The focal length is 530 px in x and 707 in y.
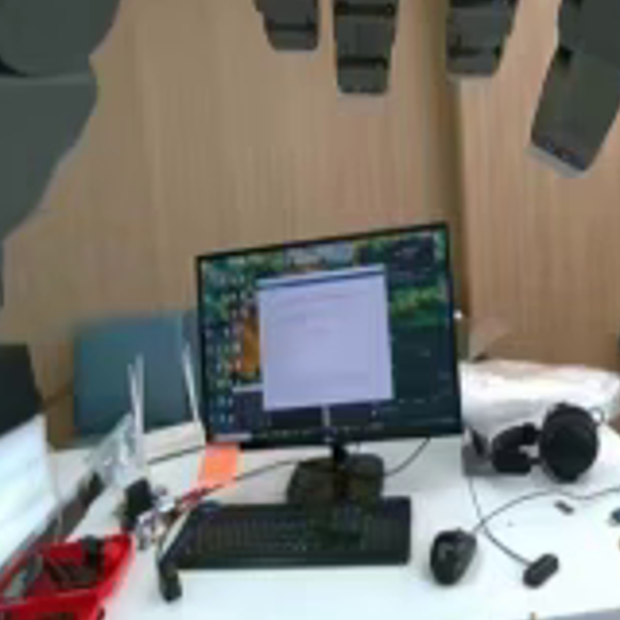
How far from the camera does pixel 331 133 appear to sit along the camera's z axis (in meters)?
2.634

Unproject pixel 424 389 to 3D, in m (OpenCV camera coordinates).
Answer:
(0.229, 0.119, 1.057)

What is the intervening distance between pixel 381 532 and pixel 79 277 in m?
2.309

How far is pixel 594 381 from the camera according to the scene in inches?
45.48

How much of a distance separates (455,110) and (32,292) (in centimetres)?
224.9

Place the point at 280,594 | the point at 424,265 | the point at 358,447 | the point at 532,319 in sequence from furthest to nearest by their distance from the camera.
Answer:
the point at 532,319, the point at 358,447, the point at 424,265, the point at 280,594

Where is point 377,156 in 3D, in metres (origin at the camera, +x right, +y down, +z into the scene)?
(0.343, -0.582, 2.634)

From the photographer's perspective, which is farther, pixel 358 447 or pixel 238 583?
pixel 358 447

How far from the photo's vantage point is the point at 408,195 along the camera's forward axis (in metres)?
2.648

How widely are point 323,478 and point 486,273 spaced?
166.5cm

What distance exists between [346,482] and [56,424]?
209.0cm

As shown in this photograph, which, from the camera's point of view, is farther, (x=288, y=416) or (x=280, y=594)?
(x=288, y=416)

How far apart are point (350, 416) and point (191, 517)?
0.349m

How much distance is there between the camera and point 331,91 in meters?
2.609

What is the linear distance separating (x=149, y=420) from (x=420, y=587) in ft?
6.485

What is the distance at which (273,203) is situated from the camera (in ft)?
8.837

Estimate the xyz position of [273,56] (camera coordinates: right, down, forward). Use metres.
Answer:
(-0.182, -0.953, 2.606)

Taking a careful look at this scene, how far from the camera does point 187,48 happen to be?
8.625ft

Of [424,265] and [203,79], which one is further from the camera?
[203,79]

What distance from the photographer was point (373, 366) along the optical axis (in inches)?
42.58

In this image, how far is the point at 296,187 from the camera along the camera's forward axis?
8.783ft

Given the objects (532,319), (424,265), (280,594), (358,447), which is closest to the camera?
(280,594)

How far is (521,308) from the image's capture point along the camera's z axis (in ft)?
8.299
